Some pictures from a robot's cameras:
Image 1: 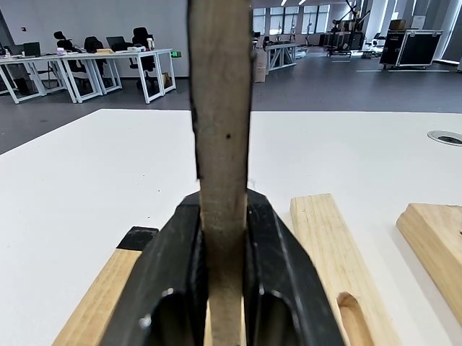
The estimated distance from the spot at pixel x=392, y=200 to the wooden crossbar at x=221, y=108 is 9 inches.
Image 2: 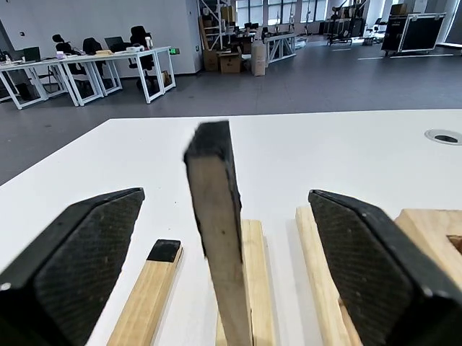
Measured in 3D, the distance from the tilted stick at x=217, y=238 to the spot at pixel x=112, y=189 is 12 inches.
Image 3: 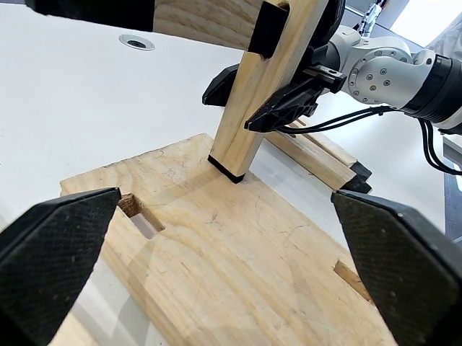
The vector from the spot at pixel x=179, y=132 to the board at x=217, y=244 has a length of 6 inches.
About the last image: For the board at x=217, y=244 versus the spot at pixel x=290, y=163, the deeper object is the spot at pixel x=290, y=163.
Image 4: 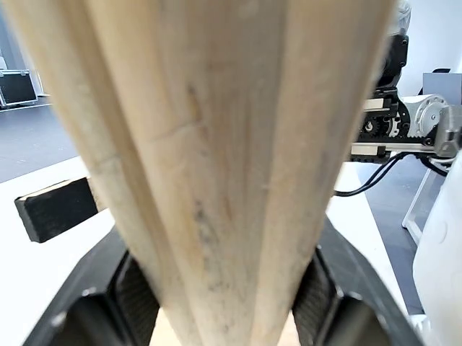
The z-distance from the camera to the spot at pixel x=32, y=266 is 10 inches.
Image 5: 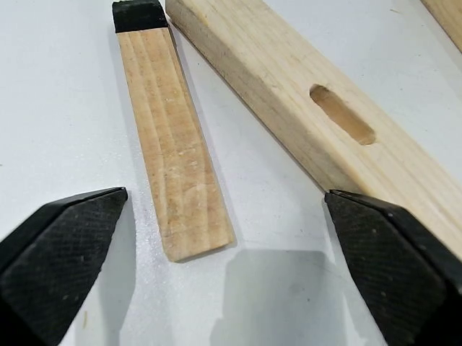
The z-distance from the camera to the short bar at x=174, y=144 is 4 inches.
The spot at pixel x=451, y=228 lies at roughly 3 inches from the camera.
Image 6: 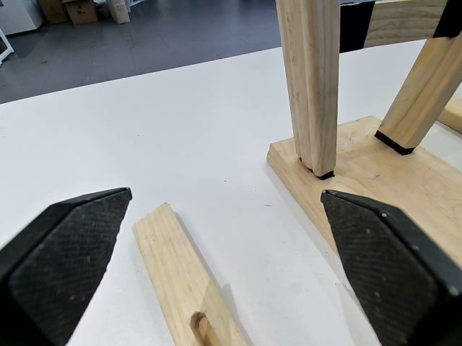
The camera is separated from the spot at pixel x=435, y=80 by 7 inches.
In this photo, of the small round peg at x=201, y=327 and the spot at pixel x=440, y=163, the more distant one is the spot at pixel x=440, y=163.
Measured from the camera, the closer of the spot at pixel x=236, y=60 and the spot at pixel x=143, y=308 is the spot at pixel x=143, y=308.
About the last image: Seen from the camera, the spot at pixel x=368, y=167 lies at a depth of 8 inches.
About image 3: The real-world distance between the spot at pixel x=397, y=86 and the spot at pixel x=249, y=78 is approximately 7 inches.
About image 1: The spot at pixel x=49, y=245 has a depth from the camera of 7 inches.
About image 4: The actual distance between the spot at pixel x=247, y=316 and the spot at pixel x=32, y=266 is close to 12 inches.
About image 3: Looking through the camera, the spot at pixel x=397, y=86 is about 9 inches away.
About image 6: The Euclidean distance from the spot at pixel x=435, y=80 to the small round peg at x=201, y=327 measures 10 inches.
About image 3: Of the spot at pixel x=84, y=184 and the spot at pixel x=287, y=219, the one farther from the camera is the spot at pixel x=287, y=219.
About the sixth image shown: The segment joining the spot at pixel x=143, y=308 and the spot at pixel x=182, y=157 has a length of 6 inches.
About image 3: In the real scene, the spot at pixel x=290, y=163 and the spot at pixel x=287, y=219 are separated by 5 inches, point to point.
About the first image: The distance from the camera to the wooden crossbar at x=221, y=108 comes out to 2 inches.
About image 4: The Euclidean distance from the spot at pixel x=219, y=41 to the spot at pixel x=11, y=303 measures 13 inches.
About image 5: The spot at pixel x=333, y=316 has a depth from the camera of 3 inches.
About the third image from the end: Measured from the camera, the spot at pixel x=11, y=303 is 9 inches away.
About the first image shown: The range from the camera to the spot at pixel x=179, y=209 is 3 inches.
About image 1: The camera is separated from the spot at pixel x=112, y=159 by 12 inches.
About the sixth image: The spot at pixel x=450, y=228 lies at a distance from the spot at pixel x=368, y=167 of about 3 inches.
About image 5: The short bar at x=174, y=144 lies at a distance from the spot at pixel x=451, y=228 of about 4 inches.
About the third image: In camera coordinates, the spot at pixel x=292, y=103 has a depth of 6 inches.
